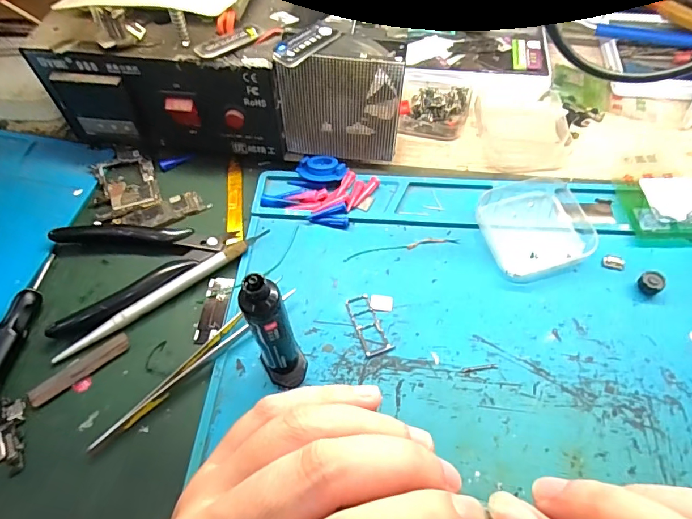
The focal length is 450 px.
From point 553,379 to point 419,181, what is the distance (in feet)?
0.515

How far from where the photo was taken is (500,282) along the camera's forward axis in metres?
0.283

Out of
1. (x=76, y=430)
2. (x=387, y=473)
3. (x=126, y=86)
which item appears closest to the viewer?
(x=387, y=473)

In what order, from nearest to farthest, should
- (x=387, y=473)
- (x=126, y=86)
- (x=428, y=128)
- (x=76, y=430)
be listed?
(x=387, y=473)
(x=76, y=430)
(x=126, y=86)
(x=428, y=128)

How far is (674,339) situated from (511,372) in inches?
3.90

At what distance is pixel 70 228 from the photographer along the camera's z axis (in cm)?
30.5

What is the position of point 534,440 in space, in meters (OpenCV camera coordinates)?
(0.097, 0.093, 0.233)

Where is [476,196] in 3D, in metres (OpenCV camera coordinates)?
(0.092, -0.044, 0.318)

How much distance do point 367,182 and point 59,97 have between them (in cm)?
21.6

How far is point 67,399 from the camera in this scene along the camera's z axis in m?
0.251

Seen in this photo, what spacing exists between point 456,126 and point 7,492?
0.366 metres

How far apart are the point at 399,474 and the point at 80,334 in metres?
0.214

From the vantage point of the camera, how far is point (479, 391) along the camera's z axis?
24.8 cm

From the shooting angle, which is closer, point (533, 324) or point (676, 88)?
point (533, 324)

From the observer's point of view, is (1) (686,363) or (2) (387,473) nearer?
(2) (387,473)

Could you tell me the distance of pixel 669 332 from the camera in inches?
10.38

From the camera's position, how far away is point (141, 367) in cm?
26.2

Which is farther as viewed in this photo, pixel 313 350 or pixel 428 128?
pixel 428 128

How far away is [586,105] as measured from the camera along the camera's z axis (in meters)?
0.372

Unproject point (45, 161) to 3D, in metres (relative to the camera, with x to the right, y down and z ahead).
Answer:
(-0.228, -0.074, 0.343)

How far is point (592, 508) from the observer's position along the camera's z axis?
12.9 cm

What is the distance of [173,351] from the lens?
0.267 metres

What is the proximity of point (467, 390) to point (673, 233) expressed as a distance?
17.6 cm
